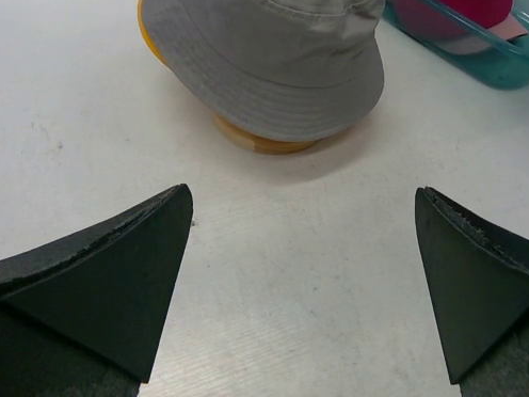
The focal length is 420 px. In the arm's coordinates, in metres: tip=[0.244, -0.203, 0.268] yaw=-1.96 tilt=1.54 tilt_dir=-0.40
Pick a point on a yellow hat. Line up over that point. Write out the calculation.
Yellow hat: at (154, 47)
Where the gripper would land: (273, 347)
Offset right in the picture ≈ -0.130 m
Offset up in the picture ≈ 0.219 m
Picture right, in the arm's axes = (cos(yaw), sin(yaw)) = (cos(-1.96), sin(-1.96)) = (-0.379, -0.925)
Picture up, in the arm's axes = (-sin(yaw), cos(yaw)) = (0.925, -0.379)
Move = offset right · picture right + offset up · picture up = -0.130 · (-0.379, -0.925) + 0.219 · (0.925, -0.379) = (0.252, 0.037) m
Goal = tip + move = (0.244, -0.203) + (0.252, 0.037) = (0.496, -0.166) m
Length of the move = √(0.252² + 0.037²) = 0.255 m
Lined up to begin with (within 0.02 m)? 0.255 ≥ 0.02, so no
